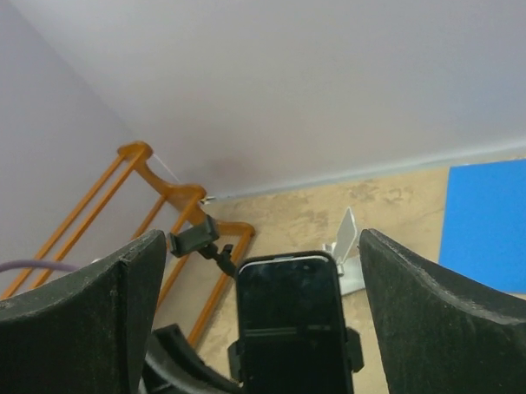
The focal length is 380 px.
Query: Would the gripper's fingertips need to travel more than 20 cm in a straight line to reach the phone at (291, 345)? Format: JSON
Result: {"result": false}
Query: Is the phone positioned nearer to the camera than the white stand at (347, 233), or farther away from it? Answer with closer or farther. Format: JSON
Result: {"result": "closer"}
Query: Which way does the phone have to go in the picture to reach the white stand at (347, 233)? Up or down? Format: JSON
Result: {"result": "up"}
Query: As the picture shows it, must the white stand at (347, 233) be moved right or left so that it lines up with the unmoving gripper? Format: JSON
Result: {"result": "left"}
